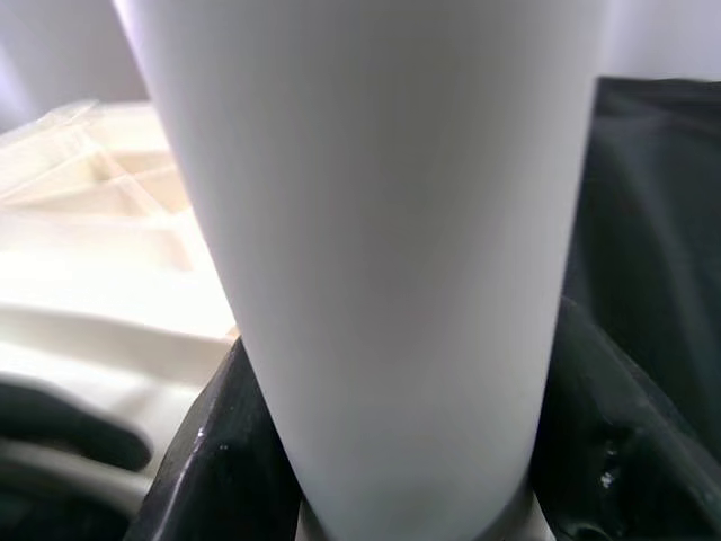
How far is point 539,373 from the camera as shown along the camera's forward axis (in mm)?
56

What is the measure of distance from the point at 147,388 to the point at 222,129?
0.187 metres

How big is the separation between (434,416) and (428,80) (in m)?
0.036

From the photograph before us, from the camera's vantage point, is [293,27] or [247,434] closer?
[293,27]

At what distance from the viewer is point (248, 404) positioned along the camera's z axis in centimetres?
6.0

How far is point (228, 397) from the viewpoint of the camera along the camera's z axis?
61mm

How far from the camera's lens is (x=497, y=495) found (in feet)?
0.193

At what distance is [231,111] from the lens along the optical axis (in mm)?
44

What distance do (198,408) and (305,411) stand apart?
0.057 feet

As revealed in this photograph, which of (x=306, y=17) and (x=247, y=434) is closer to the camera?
(x=306, y=17)

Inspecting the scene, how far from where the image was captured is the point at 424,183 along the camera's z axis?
0.046m

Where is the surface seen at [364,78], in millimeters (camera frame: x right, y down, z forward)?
(0, -16, 40)

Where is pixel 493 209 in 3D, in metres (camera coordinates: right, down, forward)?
(0.014, -0.006, 0.048)

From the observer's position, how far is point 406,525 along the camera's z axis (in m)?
0.058

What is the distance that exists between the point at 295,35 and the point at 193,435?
0.048 m

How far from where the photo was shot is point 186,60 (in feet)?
0.136

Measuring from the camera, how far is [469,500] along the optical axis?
57mm

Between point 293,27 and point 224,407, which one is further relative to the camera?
point 224,407

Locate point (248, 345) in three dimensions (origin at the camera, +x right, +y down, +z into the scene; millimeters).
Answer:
(-14, 10, 55)

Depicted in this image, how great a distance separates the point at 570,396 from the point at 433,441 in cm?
2.0
